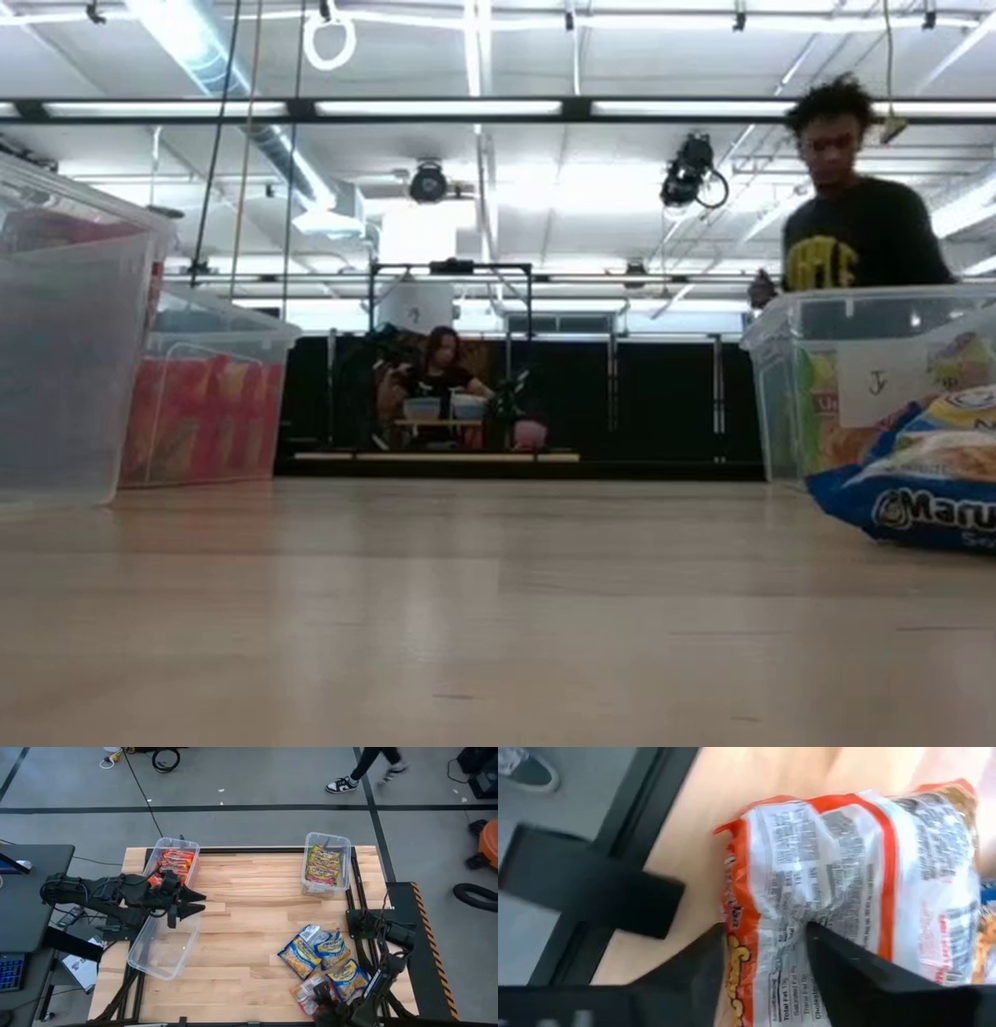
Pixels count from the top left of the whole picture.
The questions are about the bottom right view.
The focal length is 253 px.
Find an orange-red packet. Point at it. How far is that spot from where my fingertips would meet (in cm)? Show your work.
Where the fingertips would meet: at (769, 931), depth ~ 10.9 cm
Orange-red packet: at (840, 880), depth ~ 8.5 cm
Forward = object depth - fingertip depth = 8.5 - 10.9 = -2.4 cm
Right of the fingertips ~ 2.1 cm
Down from the fingertips ~ -2.1 cm
Distance = sqrt(forward**2 + right**2 + down**2) = sqrt((-2.4)**2 + 2.1**2 + (-2.1)**2) = 3.8 cm
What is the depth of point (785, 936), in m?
0.089
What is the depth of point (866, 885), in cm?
8.8
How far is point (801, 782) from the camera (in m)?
0.111
